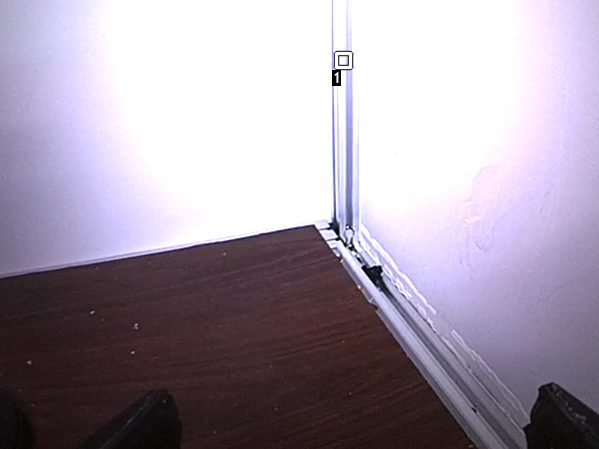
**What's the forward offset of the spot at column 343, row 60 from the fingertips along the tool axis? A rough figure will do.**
about 0.44 metres

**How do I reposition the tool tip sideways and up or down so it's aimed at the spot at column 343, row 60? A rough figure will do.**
0.01 metres left, then 0.04 metres up

